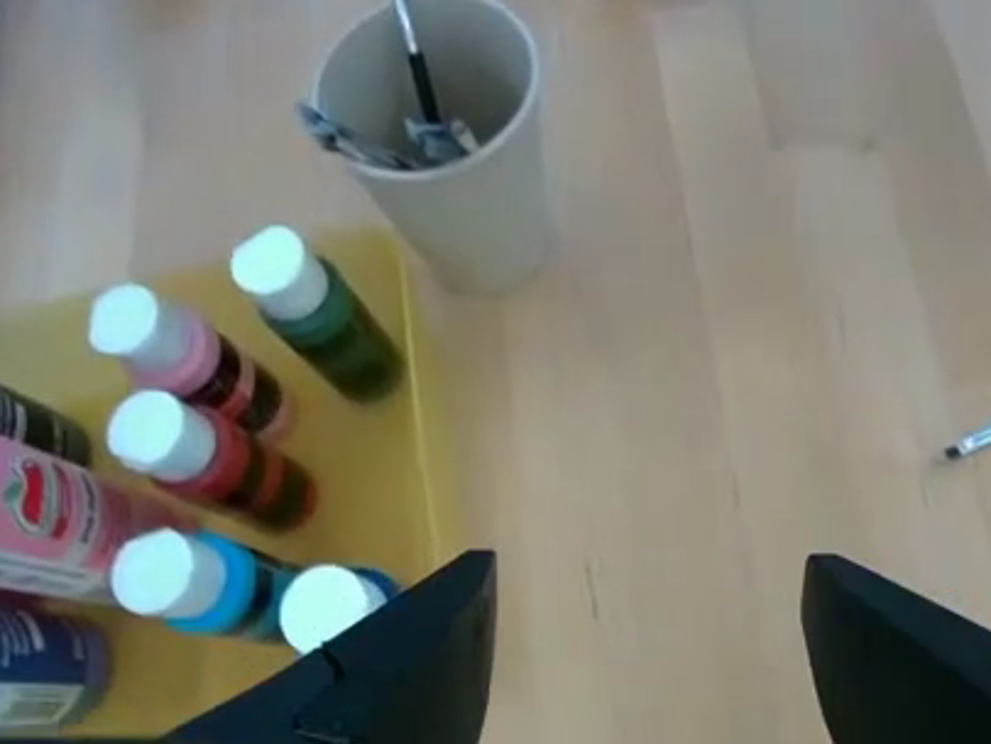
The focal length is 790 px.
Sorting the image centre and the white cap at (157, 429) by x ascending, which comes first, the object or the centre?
The object.
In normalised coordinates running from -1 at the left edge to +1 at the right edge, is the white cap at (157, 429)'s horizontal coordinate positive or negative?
Negative.
